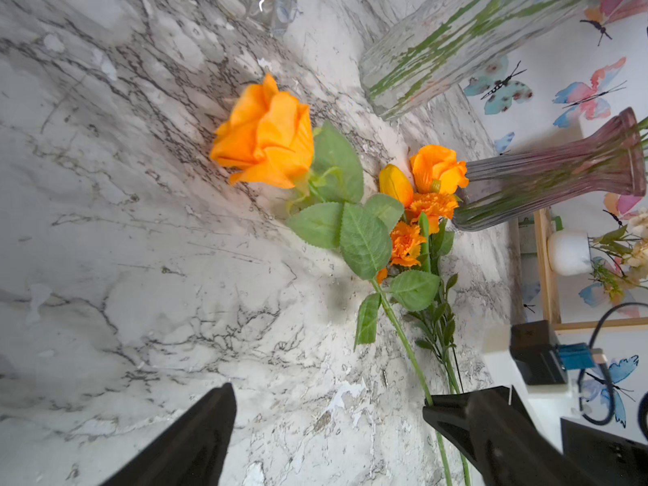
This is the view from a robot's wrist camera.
**Which is at less depth: the spot at pixel [435, 371] or the spot at pixel [160, 444]?**
spot at pixel [160, 444]

**Any idea how far the spot at pixel [435, 371] is from the spot at pixel [548, 384]? (in inches) Leave out the unit.**
7.0

**please estimate depth for the spot at pixel [283, 296]
(in inches) Leave out the unit.**
7.9

